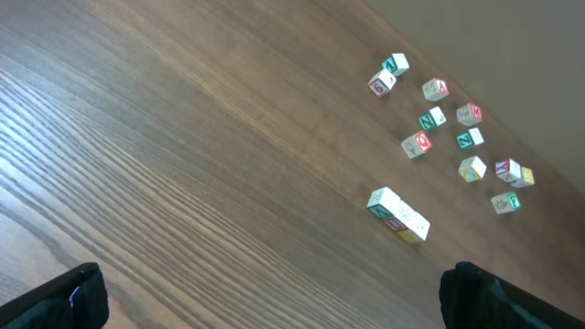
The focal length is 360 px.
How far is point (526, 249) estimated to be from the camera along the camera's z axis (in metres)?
0.656

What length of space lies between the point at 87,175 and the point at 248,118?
200 millimetres

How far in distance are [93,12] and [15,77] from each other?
0.390 feet

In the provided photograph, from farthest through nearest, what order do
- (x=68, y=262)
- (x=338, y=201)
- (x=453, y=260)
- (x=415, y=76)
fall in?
(x=415, y=76)
(x=453, y=260)
(x=338, y=201)
(x=68, y=262)

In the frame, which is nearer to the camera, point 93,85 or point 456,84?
point 93,85

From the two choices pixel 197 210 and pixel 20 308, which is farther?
pixel 197 210

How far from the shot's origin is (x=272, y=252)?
42.1cm

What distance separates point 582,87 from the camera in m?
0.644

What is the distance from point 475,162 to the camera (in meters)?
0.627

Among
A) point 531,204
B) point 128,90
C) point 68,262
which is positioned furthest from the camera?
point 531,204

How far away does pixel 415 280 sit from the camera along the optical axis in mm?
511

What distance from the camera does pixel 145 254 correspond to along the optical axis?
35.5 centimetres

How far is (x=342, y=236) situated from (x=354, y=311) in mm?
93

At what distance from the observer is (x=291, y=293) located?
0.416 m

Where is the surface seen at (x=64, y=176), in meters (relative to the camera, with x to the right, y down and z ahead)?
(-0.223, 0.012, 0.341)

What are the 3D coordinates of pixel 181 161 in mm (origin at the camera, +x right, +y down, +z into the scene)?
(-126, -4, 403)

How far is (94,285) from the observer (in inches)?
3.53

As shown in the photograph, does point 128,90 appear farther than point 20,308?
Yes

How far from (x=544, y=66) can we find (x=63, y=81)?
74.8cm

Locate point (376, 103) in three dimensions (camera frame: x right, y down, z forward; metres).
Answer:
(0.137, -0.100, 0.591)

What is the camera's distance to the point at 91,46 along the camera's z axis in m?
0.395

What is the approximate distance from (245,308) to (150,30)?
35.2cm

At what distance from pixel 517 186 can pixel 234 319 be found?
2.001ft
